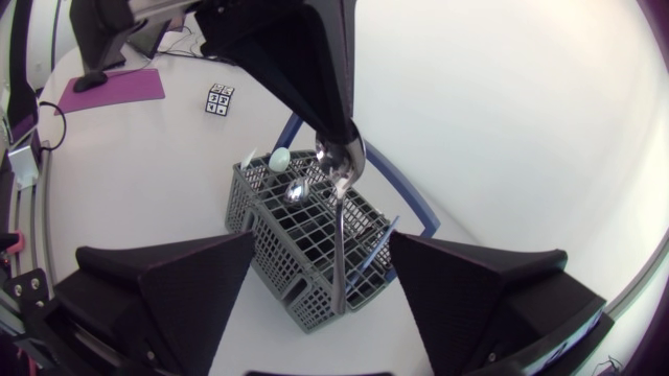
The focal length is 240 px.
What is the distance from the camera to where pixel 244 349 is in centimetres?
21.5

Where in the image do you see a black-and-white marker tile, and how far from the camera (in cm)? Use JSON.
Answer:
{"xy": [217, 99], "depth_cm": 53.7}

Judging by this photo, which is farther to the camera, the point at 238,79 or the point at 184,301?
the point at 238,79

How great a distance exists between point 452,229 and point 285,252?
57.5 centimetres

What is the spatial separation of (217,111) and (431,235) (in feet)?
1.852

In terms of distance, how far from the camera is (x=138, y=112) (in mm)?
429

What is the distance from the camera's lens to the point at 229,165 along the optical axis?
0.445m

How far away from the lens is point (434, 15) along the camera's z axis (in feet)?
1.833

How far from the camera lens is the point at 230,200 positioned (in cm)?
30.5

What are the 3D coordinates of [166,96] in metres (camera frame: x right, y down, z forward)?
(-0.437, -0.220, 0.525)

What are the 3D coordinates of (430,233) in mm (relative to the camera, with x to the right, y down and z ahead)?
(96, 53, 199)

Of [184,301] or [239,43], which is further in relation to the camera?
[239,43]

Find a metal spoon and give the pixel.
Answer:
[340,209]

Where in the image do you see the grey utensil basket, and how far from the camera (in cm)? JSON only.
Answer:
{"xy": [274, 226], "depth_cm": 23.9}

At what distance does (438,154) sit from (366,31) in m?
0.485

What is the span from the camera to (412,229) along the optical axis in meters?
0.543

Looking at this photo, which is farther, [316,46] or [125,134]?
[125,134]

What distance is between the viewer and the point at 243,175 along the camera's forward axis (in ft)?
0.881

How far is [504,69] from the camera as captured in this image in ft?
1.586

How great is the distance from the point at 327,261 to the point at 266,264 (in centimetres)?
9.5
